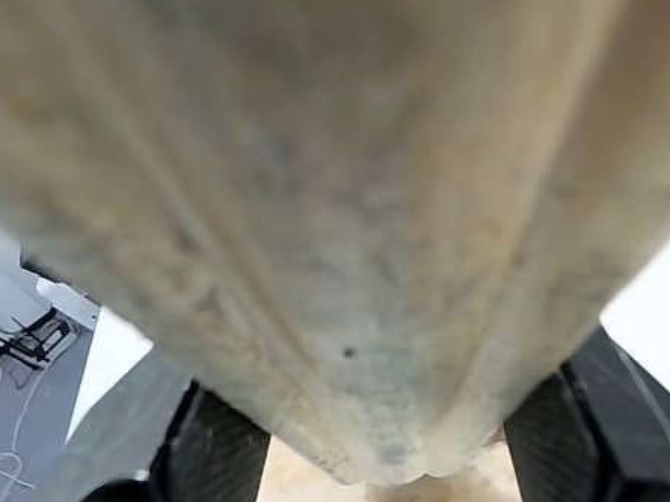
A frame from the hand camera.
What's the depth of the spot at pixel (x=556, y=247) in this frame, in centimeters?
Answer:
Estimated at 4.6 centimetres.
Find which of the spot at pixel (x=346, y=5) and the spot at pixel (x=285, y=427) lies farther from the camera.
Answer:
The spot at pixel (x=285, y=427).
The spot at pixel (x=255, y=440) closer than 20 centimetres to the lens? (yes/no)
Answer:
Yes.
